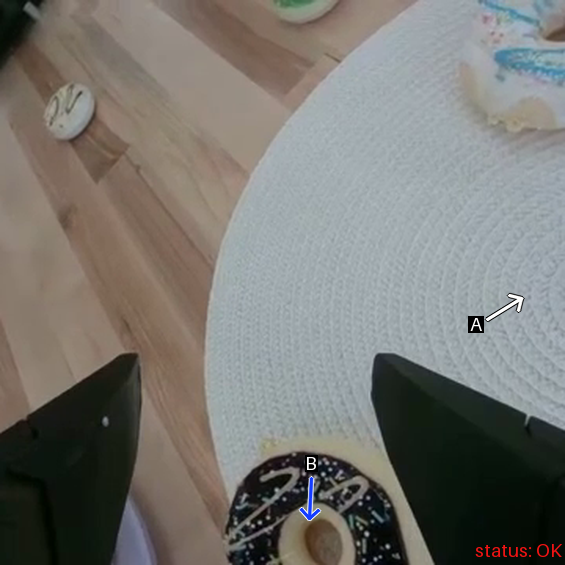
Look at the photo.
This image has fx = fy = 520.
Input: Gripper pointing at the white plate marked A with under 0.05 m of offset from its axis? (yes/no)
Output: no
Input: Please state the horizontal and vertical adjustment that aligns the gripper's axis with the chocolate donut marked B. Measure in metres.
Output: 0.029 m to the right and 0.099 m down
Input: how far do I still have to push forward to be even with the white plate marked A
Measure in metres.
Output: about 0.096 m
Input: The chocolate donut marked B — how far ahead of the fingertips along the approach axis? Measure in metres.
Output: about 0.061 m
